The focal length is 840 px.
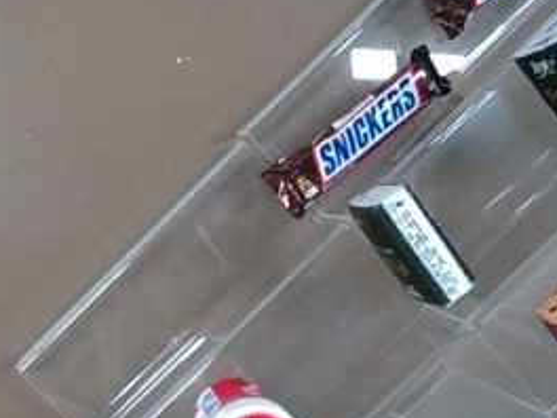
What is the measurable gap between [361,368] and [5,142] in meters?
0.301

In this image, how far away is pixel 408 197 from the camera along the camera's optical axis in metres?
0.472

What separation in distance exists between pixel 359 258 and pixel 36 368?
243 millimetres

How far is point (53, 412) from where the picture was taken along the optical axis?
0.577 meters

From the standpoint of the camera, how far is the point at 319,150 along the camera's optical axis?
1.709ft

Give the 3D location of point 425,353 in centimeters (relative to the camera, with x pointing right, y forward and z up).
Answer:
(10.2, 60.2, -10.2)

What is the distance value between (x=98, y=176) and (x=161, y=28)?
0.111m

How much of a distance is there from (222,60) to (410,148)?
0.468 ft

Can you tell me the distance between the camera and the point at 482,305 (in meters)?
0.506

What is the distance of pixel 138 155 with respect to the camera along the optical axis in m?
0.589

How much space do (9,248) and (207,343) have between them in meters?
0.155

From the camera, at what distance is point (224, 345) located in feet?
1.919

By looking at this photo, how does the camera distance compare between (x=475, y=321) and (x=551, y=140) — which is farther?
(x=551, y=140)

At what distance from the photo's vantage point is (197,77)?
597 millimetres

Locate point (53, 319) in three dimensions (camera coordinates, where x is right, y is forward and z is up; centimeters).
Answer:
(-15.8, 57.7, -7.8)

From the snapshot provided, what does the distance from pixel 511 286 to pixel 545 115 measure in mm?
185

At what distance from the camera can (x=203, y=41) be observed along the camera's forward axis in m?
0.598

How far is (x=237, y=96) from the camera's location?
0.603m

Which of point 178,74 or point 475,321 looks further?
point 178,74

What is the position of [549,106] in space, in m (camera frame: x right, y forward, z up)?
(0.175, 0.604, 0.065)

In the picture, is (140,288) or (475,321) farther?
(140,288)
